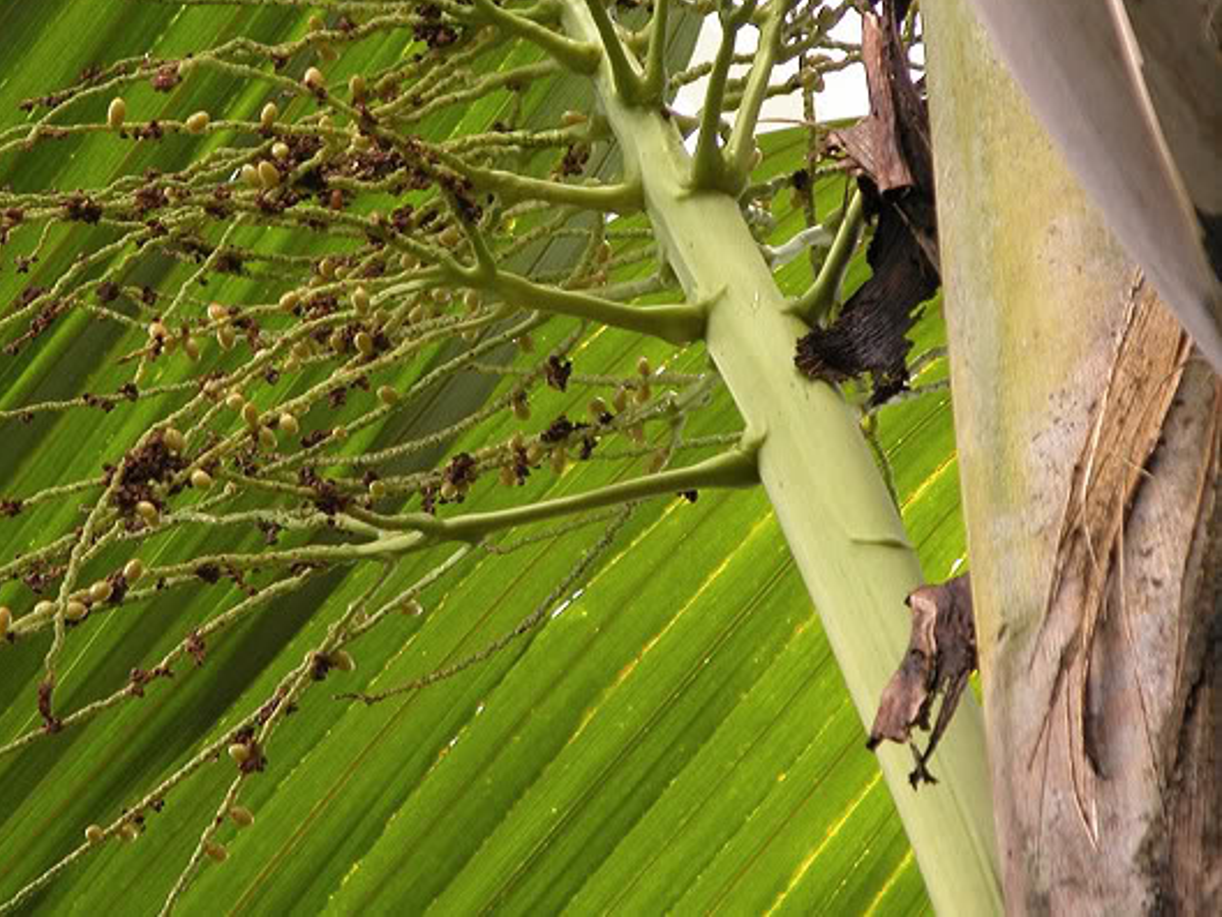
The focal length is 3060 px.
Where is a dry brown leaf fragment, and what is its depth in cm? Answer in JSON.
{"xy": [929, 671], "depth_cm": 131.2}
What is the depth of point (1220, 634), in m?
1.12
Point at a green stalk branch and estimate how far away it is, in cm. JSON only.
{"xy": [571, 507], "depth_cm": 161.8}
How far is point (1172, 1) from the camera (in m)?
1.05
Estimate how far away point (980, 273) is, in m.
1.27
